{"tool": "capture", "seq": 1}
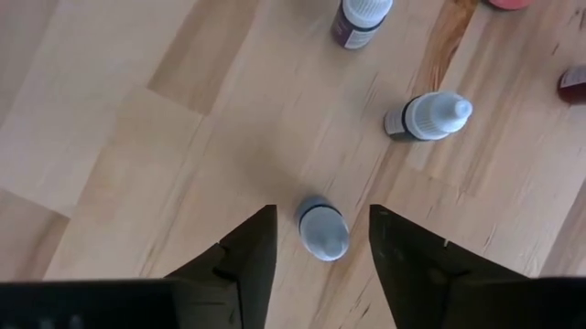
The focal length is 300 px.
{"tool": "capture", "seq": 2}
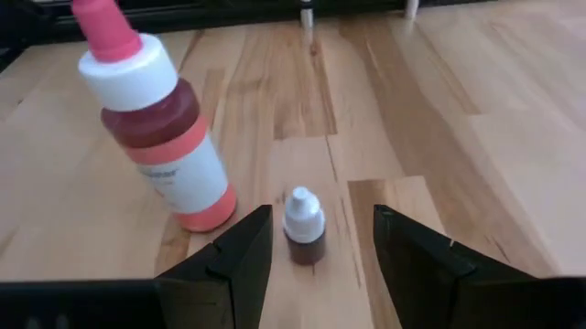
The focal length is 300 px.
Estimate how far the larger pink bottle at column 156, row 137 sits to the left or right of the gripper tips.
6.1 cm left
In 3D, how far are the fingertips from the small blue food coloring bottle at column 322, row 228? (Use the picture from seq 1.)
roughly 0.7 cm
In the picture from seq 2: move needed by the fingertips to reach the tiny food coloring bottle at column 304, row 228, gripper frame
0.8 cm left, 0.8 cm down, 0.4 cm forward
